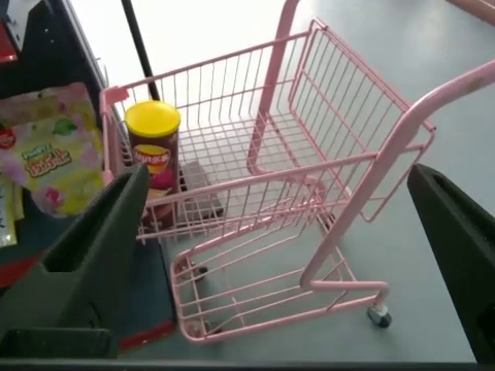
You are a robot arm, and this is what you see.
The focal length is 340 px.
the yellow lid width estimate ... 2.6 in
